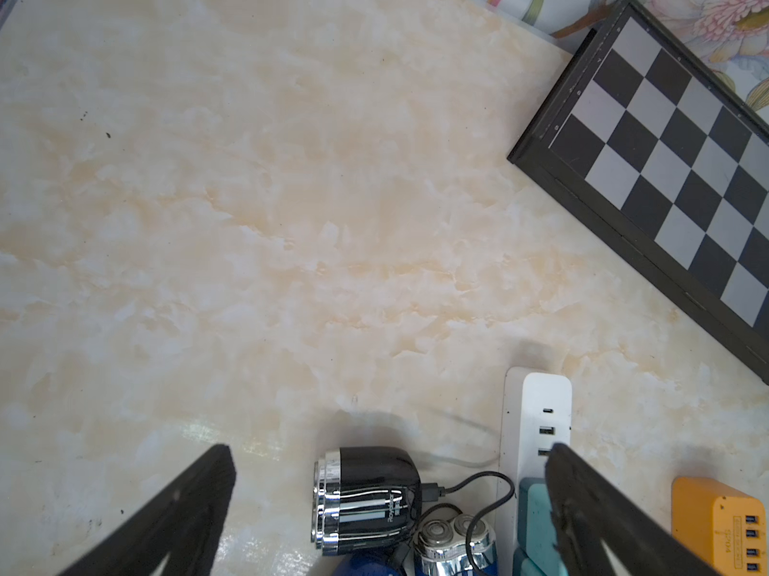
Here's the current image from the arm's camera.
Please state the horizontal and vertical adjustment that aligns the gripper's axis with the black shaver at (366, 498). 0.015 metres left, then 0.112 metres down
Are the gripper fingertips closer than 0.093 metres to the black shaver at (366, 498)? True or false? false
